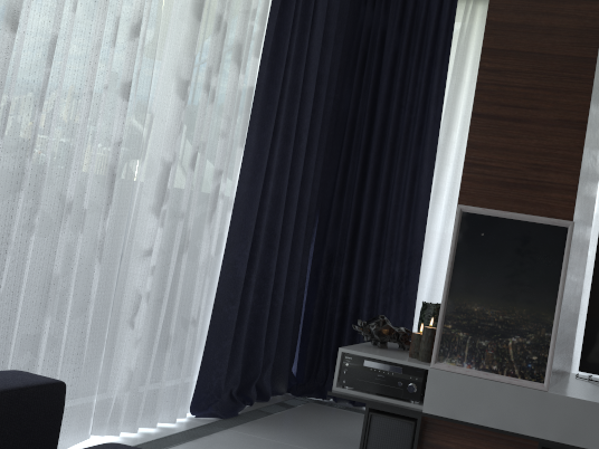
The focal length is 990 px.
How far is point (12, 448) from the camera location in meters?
2.63

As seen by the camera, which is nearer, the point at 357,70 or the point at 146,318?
the point at 146,318

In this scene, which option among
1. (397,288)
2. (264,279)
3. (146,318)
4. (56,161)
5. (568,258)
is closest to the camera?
(56,161)

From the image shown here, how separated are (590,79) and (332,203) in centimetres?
219

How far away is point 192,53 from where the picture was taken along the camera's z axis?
421cm

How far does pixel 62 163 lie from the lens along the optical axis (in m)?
3.61

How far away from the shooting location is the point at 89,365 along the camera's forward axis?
13.1 ft

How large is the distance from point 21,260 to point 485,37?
2.12 meters

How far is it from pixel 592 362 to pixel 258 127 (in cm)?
202

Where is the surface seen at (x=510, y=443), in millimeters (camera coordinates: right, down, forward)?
(871, 906, 4081)

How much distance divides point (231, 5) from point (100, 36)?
115 centimetres

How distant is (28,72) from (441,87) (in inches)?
116

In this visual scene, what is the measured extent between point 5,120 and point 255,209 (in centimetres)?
194

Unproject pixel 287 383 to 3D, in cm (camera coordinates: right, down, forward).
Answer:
(-6, 92, 579)

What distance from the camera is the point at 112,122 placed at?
12.6 ft

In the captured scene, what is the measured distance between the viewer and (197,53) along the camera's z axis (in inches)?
174

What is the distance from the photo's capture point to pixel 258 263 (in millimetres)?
5301

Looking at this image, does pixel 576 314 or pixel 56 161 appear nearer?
pixel 56 161

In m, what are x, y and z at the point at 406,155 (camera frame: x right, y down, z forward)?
(0.63, -0.41, 5.80)

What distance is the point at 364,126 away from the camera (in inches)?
230

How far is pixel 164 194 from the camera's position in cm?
419

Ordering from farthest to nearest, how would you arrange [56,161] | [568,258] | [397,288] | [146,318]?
[397,288], [146,318], [568,258], [56,161]
